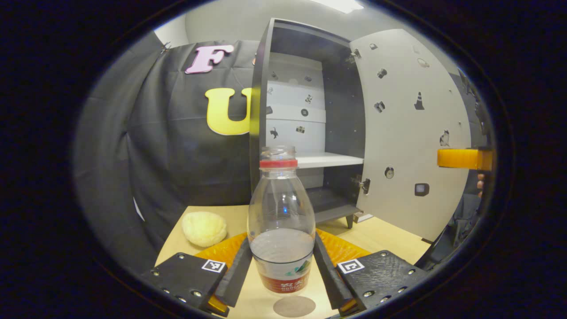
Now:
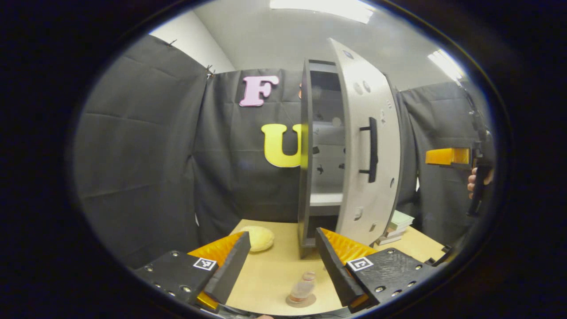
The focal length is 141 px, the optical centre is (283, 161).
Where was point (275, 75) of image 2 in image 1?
[231, 44]
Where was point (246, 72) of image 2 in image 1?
[200, 44]
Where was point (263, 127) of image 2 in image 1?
[207, 92]
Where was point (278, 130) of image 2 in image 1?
[224, 94]
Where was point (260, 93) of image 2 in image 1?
[210, 60]
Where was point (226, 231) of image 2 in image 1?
[173, 223]
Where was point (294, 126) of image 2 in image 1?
[243, 90]
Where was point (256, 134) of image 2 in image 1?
[199, 99]
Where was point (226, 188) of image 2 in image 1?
[164, 169]
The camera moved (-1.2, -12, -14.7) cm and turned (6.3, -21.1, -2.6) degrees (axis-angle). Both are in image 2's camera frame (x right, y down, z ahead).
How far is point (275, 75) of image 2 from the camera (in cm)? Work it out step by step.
Match in image 1: (231, 44)
Lens distortion: too large to triangulate
Depth ≈ 101.8 cm
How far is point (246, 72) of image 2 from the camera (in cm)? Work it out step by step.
Match in image 1: (200, 44)
Lens distortion: too large to triangulate
Depth ≈ 101.5 cm
